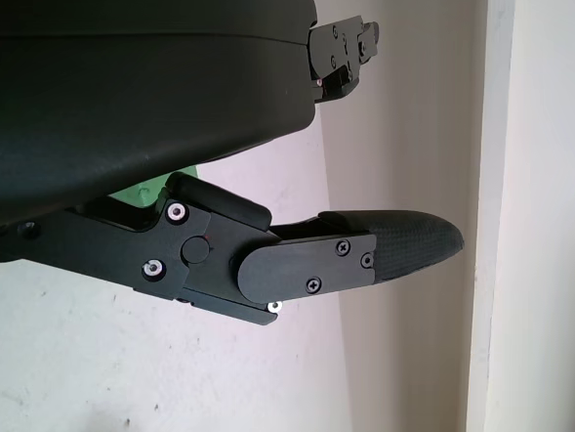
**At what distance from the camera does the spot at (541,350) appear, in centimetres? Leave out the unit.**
52.7

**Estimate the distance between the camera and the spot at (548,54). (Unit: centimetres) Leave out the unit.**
39.0

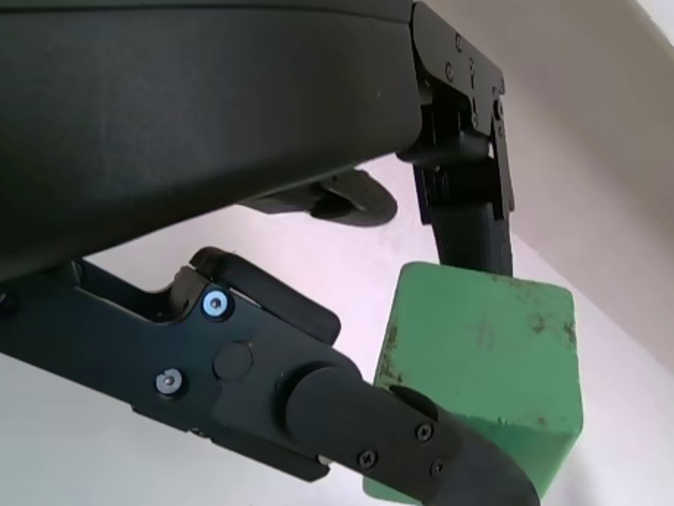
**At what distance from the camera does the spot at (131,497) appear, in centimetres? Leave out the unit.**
19.5

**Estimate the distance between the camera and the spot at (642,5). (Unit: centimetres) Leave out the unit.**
37.5

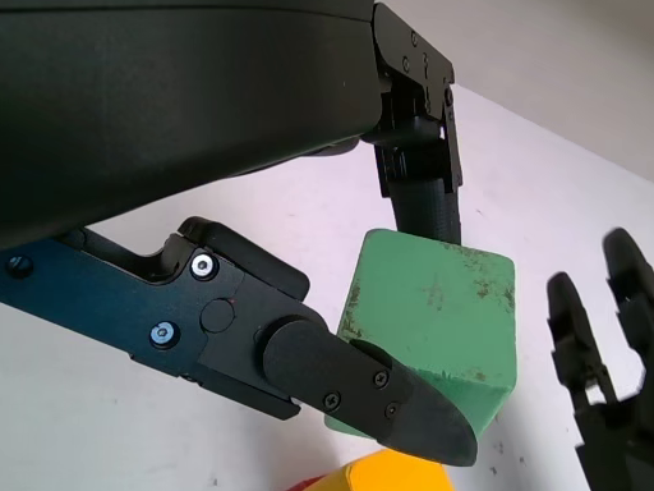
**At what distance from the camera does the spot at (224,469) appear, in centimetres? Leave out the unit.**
27.5

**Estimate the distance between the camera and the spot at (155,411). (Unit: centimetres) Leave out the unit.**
27.7

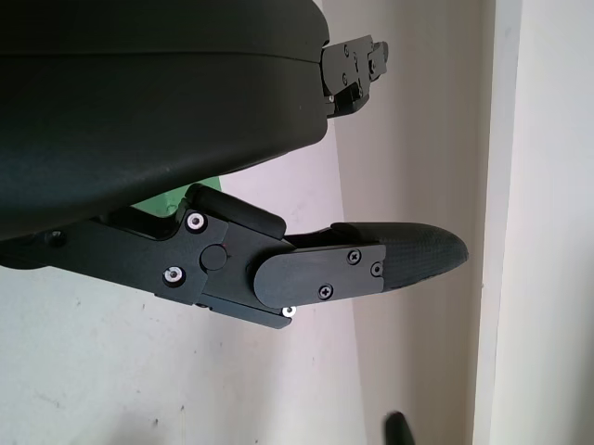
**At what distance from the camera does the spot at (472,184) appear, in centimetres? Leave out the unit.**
45.1

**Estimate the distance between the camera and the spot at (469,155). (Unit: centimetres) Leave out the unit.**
44.2

